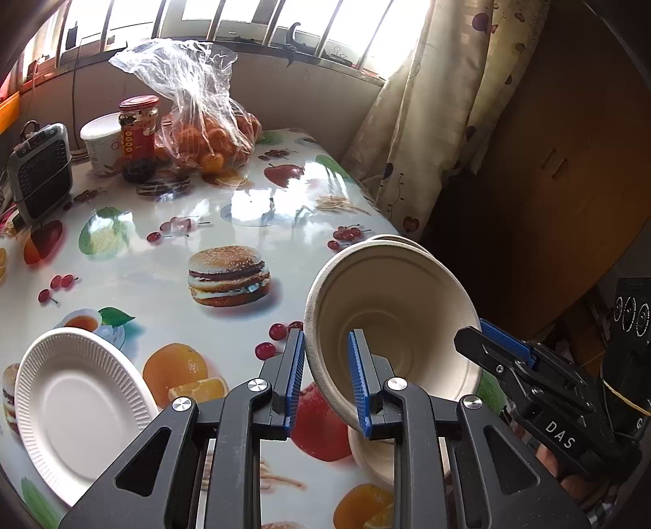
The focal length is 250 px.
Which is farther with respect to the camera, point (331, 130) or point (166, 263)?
point (331, 130)

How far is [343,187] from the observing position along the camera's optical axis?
454 millimetres

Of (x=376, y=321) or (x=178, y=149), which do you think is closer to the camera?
(x=376, y=321)

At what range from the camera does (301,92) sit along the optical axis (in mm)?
537

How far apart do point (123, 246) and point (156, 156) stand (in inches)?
7.39

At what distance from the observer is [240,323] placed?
23.9cm

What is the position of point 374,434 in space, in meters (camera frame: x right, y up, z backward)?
(0.016, -0.050, -0.065)

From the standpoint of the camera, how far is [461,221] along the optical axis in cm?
89.4

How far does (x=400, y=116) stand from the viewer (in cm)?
46.4

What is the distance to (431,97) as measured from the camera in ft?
1.37

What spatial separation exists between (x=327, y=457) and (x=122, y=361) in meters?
0.19

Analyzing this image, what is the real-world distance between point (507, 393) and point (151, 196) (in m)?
0.45

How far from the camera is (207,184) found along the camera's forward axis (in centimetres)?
35.4

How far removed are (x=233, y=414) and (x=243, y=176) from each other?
410 mm

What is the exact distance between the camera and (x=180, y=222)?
0.943 ft

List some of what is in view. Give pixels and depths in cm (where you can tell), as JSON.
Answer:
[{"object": "red-lidded jar", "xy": [138, 130], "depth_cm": 24.4}, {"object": "curtain", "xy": [423, 121], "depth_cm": 45.8}, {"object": "white ribbed plate", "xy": [77, 407]}, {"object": "white tub", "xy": [99, 142]}, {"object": "beige paper bowl", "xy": [399, 309], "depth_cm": 19.0}, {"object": "small grey heater", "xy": [41, 171]}]

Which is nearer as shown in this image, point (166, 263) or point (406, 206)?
point (166, 263)

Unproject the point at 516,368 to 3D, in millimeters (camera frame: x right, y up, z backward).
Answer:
(109, -54, -103)
